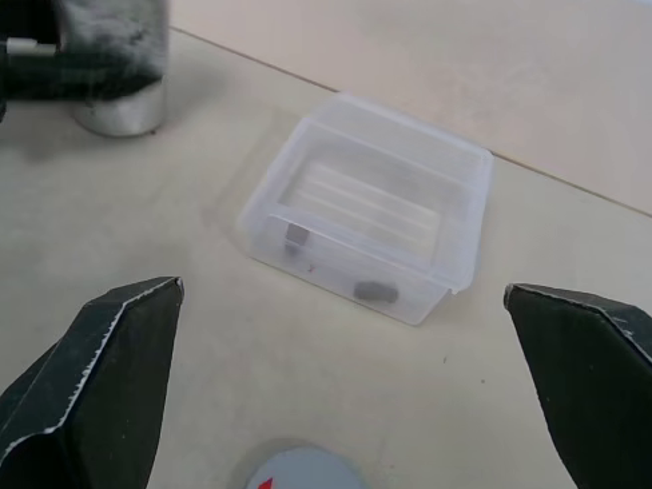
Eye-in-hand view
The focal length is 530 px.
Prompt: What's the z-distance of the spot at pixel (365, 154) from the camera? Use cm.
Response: Maybe 32.1 centimetres.

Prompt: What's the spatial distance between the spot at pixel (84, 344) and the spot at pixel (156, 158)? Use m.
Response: Approximately 0.235 metres.

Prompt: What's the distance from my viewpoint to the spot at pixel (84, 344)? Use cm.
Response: I'd say 6.6 centimetres.

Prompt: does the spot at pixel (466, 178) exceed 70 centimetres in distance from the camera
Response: Nope.

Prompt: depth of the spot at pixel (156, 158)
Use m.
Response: 0.285 metres or so.

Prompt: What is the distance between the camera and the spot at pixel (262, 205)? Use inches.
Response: Maybe 10.9 inches.

